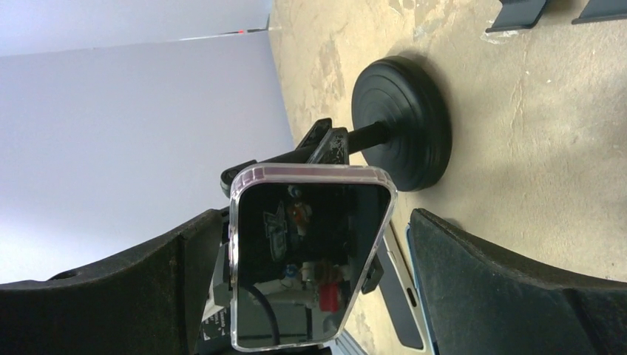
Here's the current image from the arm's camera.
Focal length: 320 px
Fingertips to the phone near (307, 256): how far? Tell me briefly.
Measured from the fingertips, the phone near (307, 256) is 0.024 metres away.
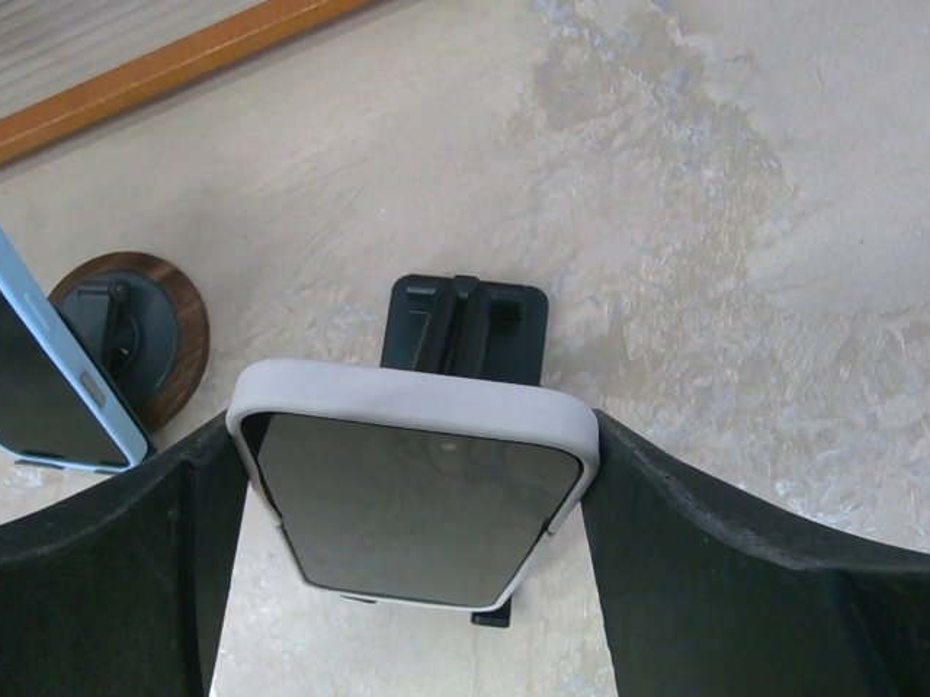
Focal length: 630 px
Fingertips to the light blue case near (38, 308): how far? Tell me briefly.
Measured from the fingertips, the light blue case near (38, 308) is 0.147 metres away.
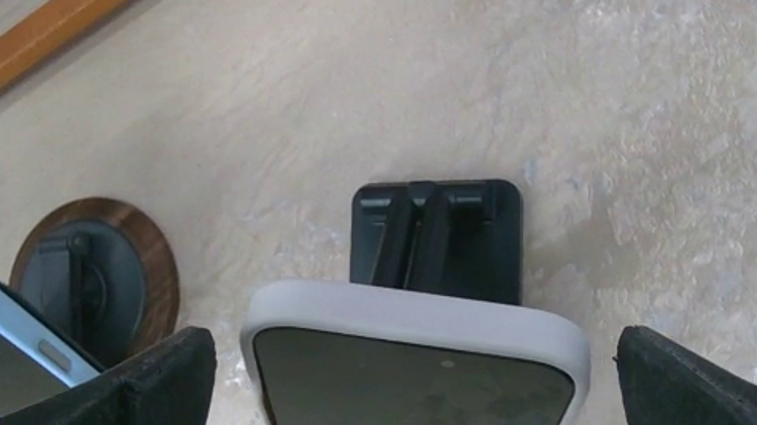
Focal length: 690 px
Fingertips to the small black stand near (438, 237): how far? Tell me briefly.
Measured from the fingertips, the small black stand near (438, 237) is 0.102 metres away.
